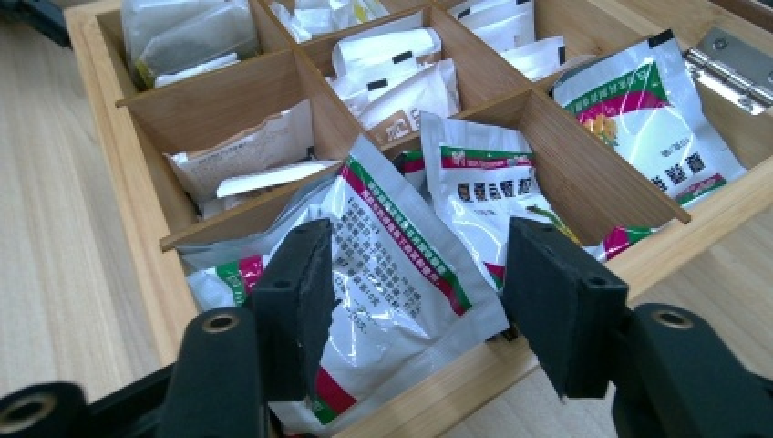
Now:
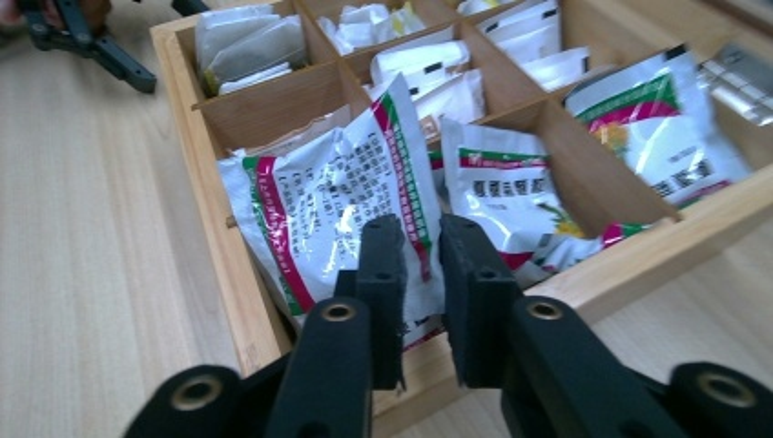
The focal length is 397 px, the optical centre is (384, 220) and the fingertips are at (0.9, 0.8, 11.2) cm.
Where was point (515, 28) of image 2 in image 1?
[489, 14]
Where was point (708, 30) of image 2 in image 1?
[691, 15]
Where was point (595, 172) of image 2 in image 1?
[586, 169]
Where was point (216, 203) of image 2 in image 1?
[146, 221]
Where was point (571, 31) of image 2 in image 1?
[545, 19]
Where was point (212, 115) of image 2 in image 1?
[143, 114]
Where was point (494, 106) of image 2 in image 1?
[470, 100]
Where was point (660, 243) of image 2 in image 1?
[672, 248]
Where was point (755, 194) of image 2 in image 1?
[760, 190]
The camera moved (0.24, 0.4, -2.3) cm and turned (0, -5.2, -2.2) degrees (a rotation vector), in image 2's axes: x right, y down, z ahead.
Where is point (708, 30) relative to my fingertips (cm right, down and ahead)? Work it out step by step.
Same point in image 1: (691, 15)
Lens distortion: small
Without the rotation = (691, 15) rotated by (0, 5.2, 2.2) degrees = (762, 12)
Shift in x = 762 - 708 = 54 px
Pixels from centre = 762 - 384 = 378 px
Depth = (focal length · move right - pixels from centre · move ahead) / shift = (397 · 0.24 - 378 · (-2.3)) / 54 = (95.28 - (-869.4)) / 54 = 964.68 / 54 = 17.9 cm
Right of the camera ≈ 14.7 cm
Down from the camera ≈ -8.7 cm
Offset = (right, down, depth) - fingertips = (14.7, -8.7, 17.9) - (0.9, 0.8, 11.2) = (13.8, -9.5, 6.7) cm
Between the fingers? no
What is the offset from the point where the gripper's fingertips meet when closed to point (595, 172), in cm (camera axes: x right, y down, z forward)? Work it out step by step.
Same point in image 1: (586, 169)
Lens distortion: small
Without the rotation = (586, 169) rotated by (0, 5.2, 2.2) degrees = (636, 175)
Shift in x = 636 - 595 = 41 px
Pixels from centre = 636 - 384 = 252 px
Depth = (focal length · move right - pixels from centre · move ahead) / shift = (397 · 0.24 - 252 · (-2.3)) / 41 = (95.28 - (-579.6)) / 41 = 674.88 / 41 = 16.5 cm
Right of the camera = (x - centre x) · depth / focal length = (595 - 384) · 16.5 / 397 = 8.8 cm
Down from the camera = (y - centre y) · depth / focal length = (172 - 220) · 16.5 / 397 = -2.0 cm
Offset = (right, down, depth) - fingertips = (8.8, -2.0, 16.5) - (0.9, 0.8, 11.2) = (7.9, -2.8, 5.3) cm
Between the fingers? no
